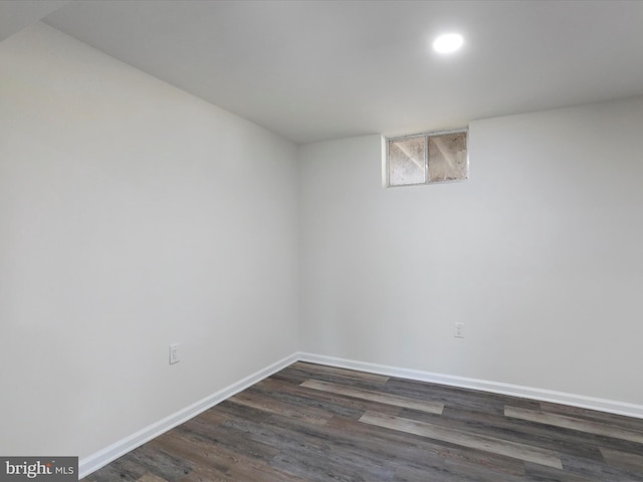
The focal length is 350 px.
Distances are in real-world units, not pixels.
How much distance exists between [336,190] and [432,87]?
1.51m

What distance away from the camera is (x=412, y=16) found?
1.75 metres

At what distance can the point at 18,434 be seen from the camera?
1699 millimetres

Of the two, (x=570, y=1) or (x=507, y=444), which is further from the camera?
(x=507, y=444)

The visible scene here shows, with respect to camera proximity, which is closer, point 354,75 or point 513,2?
point 513,2

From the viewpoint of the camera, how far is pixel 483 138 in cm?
314

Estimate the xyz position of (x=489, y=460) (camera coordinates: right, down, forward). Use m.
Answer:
(0.99, 1.29, 2.09)

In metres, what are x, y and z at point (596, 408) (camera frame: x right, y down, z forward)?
(2.12, 1.29, 2.74)

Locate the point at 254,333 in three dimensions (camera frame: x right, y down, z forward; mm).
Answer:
(-626, 871, 3322)

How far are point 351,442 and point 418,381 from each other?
1.27 metres

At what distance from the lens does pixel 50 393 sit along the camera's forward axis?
5.96 feet

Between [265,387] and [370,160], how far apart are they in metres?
2.40

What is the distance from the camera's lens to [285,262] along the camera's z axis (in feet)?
12.5

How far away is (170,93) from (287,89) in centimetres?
82

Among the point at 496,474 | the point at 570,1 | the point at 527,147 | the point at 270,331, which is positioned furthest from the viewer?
the point at 270,331

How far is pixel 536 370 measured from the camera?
2943mm

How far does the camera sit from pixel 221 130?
9.61 ft

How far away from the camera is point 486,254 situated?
3.13m

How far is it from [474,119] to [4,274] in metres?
3.45

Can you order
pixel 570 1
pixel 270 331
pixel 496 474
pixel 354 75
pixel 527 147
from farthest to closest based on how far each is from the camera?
pixel 270 331 → pixel 527 147 → pixel 354 75 → pixel 496 474 → pixel 570 1

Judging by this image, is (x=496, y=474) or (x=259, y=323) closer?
(x=496, y=474)

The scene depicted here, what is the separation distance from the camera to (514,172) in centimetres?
303

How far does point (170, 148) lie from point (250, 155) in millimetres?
900
